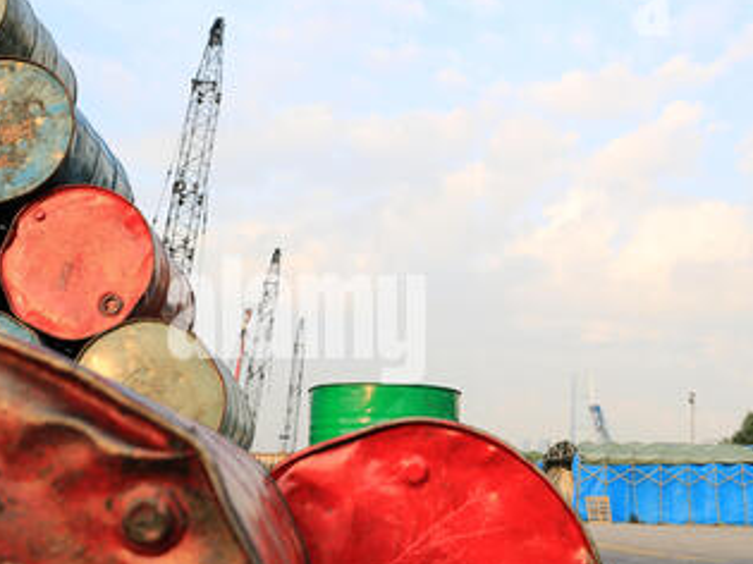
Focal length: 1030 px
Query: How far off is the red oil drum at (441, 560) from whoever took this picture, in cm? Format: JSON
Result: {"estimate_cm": 173.1}
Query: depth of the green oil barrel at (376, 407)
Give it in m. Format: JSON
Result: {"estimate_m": 3.741}
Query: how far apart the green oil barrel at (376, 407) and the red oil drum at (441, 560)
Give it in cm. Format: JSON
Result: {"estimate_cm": 201.5}
